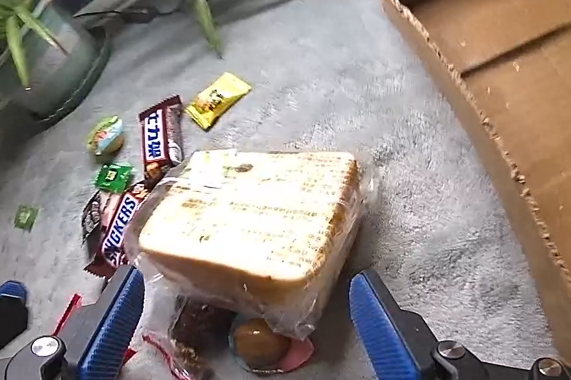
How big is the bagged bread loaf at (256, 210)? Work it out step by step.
Real size ≈ 8.5 cm
Endpoints: (217, 304), (281, 152)
Size in pixels = √((281 - 217)² + (304 - 152)²) = 165 px
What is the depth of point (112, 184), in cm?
30.3
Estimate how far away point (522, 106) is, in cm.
16.3
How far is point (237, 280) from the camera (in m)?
0.159
